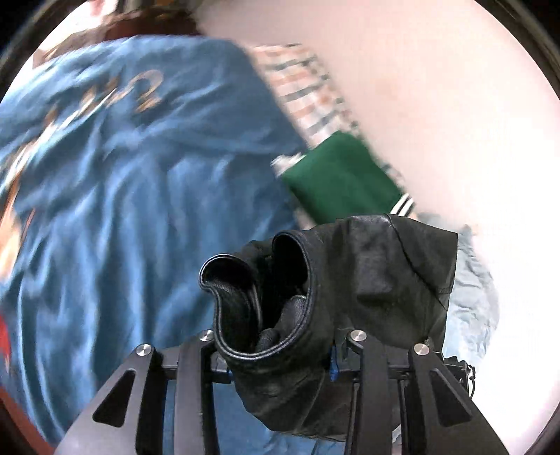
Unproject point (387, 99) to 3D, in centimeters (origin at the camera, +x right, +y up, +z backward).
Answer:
(44.1, 55.5, -67.6)

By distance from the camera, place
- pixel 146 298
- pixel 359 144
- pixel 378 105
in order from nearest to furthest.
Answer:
pixel 146 298, pixel 359 144, pixel 378 105

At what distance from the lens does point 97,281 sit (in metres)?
0.200

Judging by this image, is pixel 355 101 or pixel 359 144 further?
pixel 355 101

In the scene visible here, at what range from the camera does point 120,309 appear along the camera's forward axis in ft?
0.705

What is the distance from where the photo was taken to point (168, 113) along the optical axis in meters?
0.326

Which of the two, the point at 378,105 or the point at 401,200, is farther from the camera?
the point at 378,105

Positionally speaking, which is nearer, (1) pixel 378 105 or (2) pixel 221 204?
(2) pixel 221 204

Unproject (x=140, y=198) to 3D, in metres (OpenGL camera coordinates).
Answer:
(-0.209, 0.056, -0.273)

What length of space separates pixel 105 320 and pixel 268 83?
2.264ft

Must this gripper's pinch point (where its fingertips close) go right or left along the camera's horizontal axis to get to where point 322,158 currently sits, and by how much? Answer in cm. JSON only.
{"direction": "right", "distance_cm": 9.8}

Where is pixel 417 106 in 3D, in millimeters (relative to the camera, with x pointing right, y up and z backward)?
(555, 519, -627)

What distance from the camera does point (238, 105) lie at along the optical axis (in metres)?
0.439

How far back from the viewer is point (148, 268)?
26.0 centimetres

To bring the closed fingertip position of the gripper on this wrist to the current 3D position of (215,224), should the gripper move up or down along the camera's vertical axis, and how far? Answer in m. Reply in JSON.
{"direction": "up", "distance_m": 0.053}

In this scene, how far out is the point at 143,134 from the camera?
0.945ft

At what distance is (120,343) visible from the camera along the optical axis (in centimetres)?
19.8

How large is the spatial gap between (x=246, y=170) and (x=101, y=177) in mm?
291

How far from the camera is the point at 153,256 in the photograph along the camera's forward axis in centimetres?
27.1

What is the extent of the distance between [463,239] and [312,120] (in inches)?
33.44

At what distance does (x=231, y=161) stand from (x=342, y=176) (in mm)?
247

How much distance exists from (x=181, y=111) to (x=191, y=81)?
0.093m

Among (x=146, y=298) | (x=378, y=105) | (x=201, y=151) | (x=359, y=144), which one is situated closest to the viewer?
(x=146, y=298)

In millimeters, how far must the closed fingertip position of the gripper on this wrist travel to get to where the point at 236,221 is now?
287

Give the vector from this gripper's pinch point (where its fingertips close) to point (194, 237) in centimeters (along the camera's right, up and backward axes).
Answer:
(-13.7, 3.1, -19.7)

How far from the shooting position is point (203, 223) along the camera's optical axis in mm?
347

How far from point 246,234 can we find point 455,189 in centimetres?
90.8
